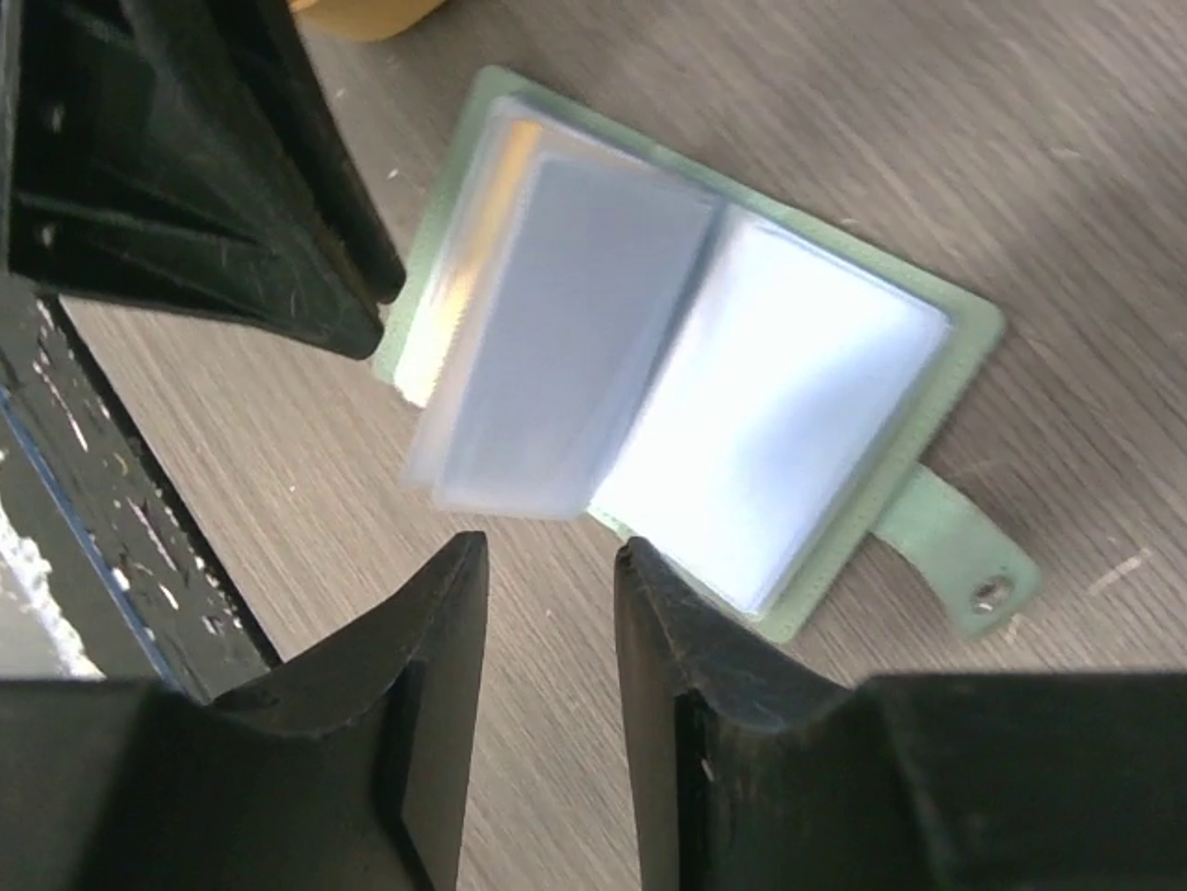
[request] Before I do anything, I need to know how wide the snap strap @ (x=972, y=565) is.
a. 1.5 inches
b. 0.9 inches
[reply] b
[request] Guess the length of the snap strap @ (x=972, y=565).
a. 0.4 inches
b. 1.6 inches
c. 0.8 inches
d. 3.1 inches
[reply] b
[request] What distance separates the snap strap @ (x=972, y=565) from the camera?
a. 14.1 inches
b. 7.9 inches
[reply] b
